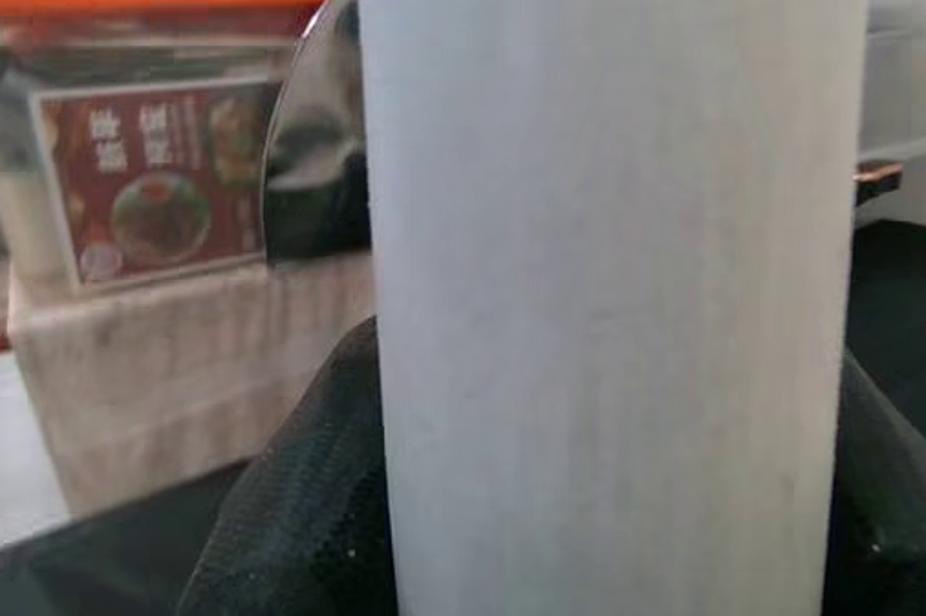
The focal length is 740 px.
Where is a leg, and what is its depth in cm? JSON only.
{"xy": [612, 271], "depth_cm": 5.0}
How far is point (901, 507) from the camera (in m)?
0.06
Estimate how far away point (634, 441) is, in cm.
5.1
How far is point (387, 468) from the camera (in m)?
0.06
